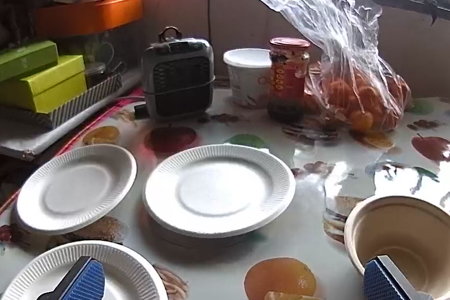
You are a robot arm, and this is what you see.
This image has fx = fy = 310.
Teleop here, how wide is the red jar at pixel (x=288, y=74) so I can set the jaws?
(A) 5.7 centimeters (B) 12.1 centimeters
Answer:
(A) 5.7 centimeters
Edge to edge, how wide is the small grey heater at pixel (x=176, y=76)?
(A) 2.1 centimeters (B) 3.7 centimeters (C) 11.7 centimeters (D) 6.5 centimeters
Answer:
(C) 11.7 centimeters
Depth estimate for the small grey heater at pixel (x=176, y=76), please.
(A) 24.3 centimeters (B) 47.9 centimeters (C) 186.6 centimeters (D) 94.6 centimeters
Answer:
(B) 47.9 centimeters
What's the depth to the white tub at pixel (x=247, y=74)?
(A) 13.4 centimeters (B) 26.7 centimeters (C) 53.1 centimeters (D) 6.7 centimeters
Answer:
(C) 53.1 centimeters
